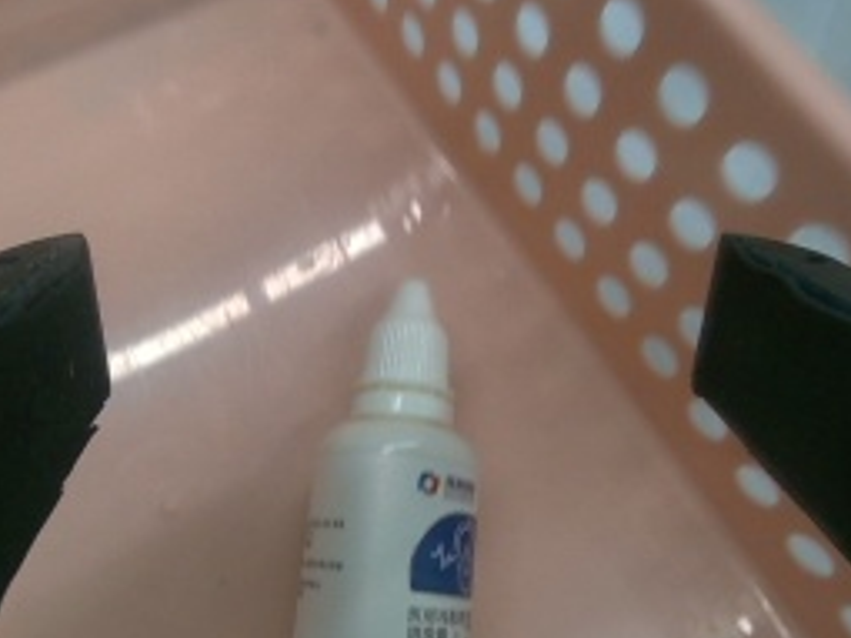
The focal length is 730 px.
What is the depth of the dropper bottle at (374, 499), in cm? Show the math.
Real span ≈ 2.9 cm
Edge pixels: (313, 495), (476, 506)
Span in pixels = √((476 - 313)² + (506 - 495)²) = 163 px
Distance from the camera = focal length · real span / span in pixels = 730 · 2.9 / 163 = 13.0 cm
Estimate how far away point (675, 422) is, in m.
0.150
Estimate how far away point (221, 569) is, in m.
0.145
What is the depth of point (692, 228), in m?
0.119
